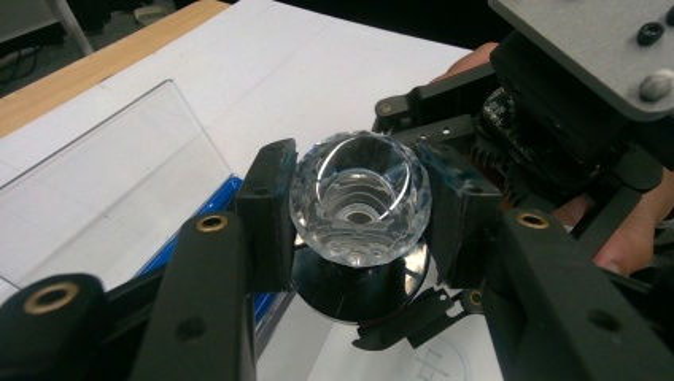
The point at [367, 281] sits 0.123 m from the camera.
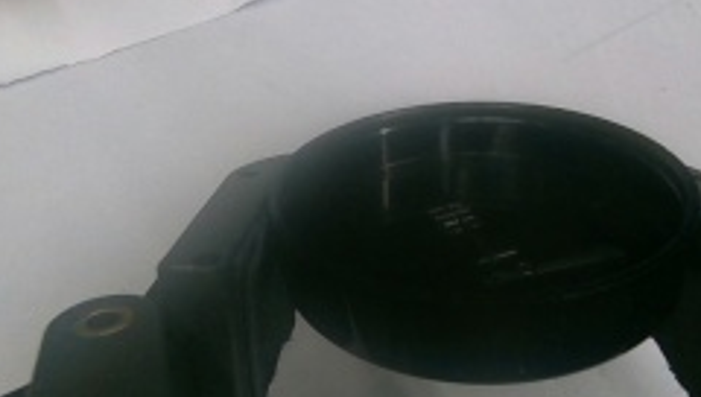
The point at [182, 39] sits 0.167 m from the camera.
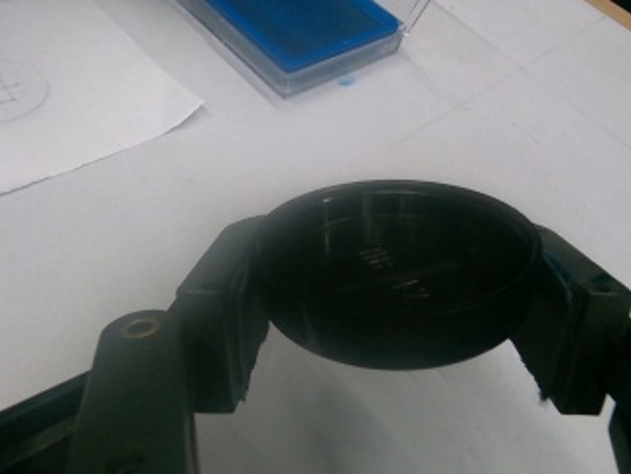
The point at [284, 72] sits 0.197 m from the camera.
